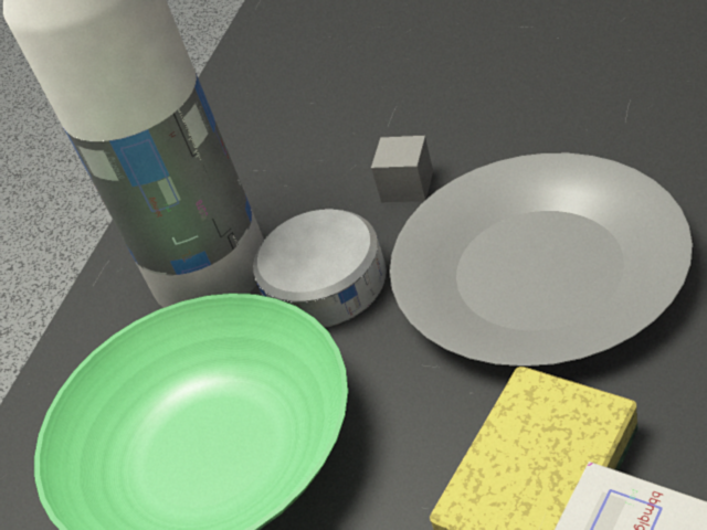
Let me know the depth of the surface at [508, 484].
0.539 m

How far does the camera sit from the surface at [48, 431]?
0.621 m

How far does the camera sit from the bowl at [193, 420]?
0.647 m

Based on this photo, what's the distance between the plate at [540, 258] and the bowl at [193, 420]?
0.244 m

Quick one: depth of the block at [402, 169]?
0.729 m

Tell me how far it is between the can at [323, 265] and the surface at [508, 484].
0.202 m

Which is the more distant of the surface at [404, 192] and the surface at [413, 324]?
the surface at [404, 192]

How do the surface at [187, 10] and the surface at [85, 97] compare, which is closer to the camera?
the surface at [85, 97]

